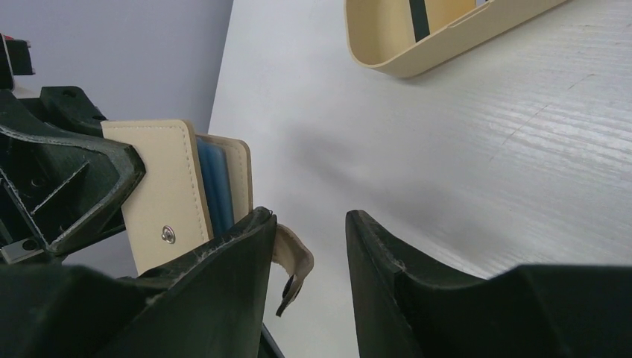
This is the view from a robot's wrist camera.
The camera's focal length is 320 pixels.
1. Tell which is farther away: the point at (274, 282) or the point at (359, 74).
the point at (274, 282)
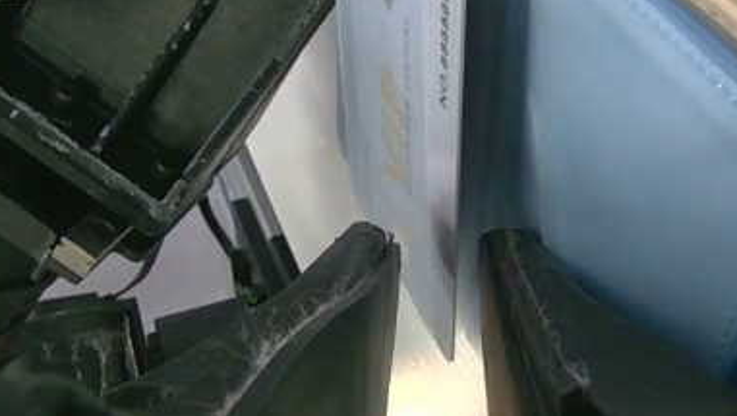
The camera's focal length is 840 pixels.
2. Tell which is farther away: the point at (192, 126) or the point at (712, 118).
the point at (192, 126)
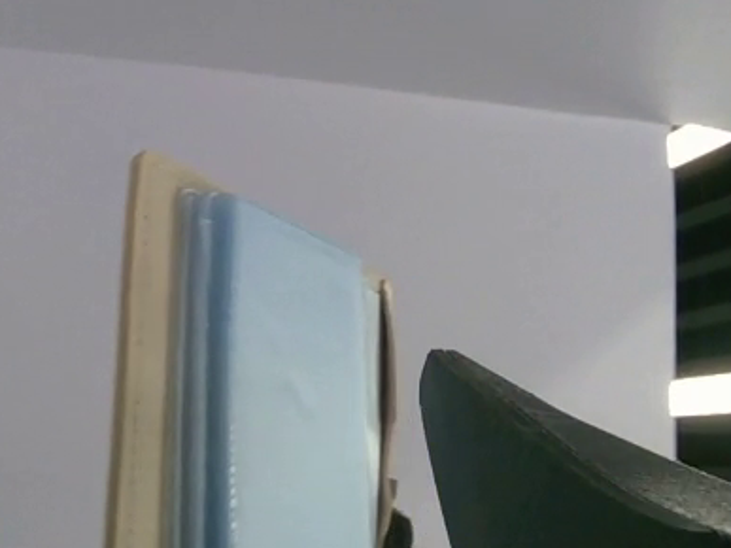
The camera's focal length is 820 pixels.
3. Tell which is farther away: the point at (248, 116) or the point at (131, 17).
the point at (248, 116)
